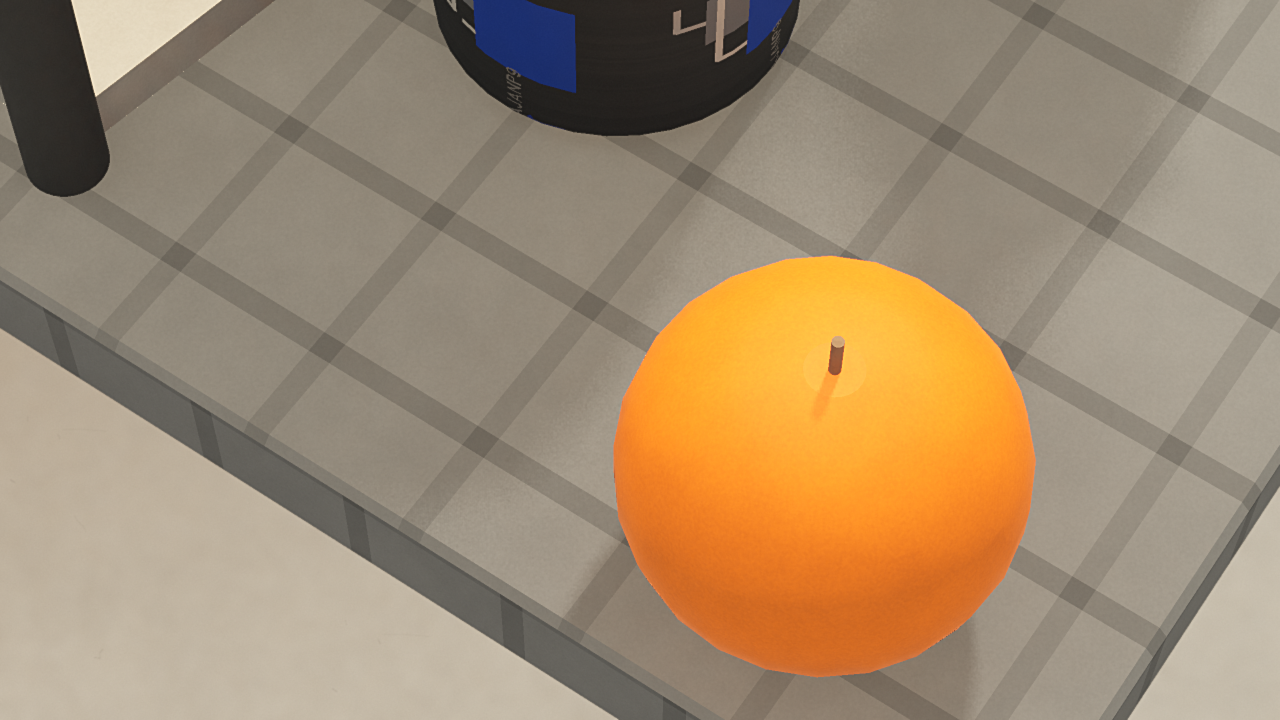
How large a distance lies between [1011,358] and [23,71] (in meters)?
0.216

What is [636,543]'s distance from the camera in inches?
23.53

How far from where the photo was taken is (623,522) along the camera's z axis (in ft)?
1.984

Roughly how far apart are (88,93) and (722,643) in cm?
18.5

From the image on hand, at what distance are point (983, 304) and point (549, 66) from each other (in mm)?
106

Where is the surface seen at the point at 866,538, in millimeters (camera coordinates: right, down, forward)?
(41, 33, 572)

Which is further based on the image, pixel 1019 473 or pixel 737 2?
pixel 737 2

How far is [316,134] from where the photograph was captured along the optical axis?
693 mm

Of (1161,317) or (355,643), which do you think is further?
(355,643)

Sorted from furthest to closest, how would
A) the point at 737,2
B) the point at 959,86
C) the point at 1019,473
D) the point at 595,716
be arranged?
the point at 595,716
the point at 959,86
the point at 737,2
the point at 1019,473

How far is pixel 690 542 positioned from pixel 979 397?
60 mm

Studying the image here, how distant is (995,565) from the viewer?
0.592 m

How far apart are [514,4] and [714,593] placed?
143 mm

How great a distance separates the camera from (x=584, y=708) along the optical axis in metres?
1.618

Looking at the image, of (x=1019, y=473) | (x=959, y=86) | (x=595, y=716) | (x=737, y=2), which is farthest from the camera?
(x=595, y=716)

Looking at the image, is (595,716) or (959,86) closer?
(959,86)

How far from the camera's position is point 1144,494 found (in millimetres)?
650

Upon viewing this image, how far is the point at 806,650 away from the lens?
588 mm

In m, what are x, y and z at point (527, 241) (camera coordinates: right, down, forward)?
(-0.024, -0.026, 0.680)

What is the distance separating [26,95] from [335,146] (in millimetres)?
73

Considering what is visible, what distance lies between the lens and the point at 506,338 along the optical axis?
0.667 m

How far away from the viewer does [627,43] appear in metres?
0.656

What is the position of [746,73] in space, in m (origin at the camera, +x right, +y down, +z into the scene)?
(0.023, -0.063, 0.685)
